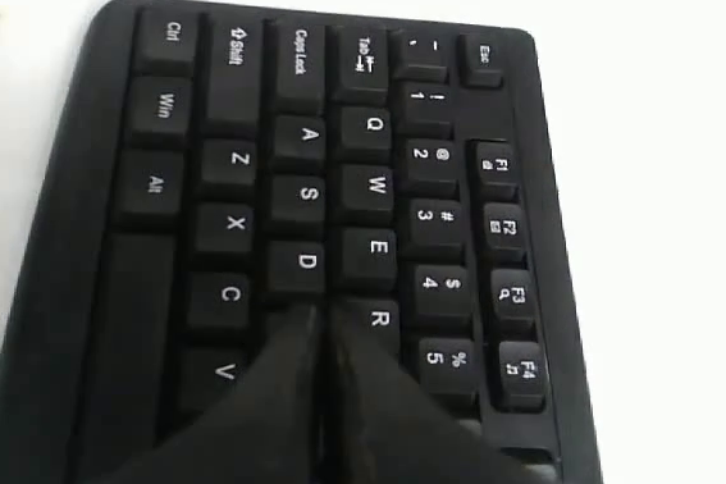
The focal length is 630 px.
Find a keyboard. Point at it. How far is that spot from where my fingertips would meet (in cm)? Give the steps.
Where the fingertips would meet: pixel (323, 381), depth ≈ 12.0 cm
Keyboard: pixel (255, 160), depth ≈ 17.3 cm
Forward = object depth - fingertip depth = 17.3 - 12.0 = 5.3 cm
Right of the fingertips ≈ -1.8 cm
Down from the fingertips ≈ -4.6 cm
Total distance = sqrt(forward^2 + right^2 + down^2) = sqrt(5.3^2 + (-1.8)^2 + (-4.6)^2) = 7.2 cm
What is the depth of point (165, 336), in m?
0.152
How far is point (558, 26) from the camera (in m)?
0.236
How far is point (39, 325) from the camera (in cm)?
15.4
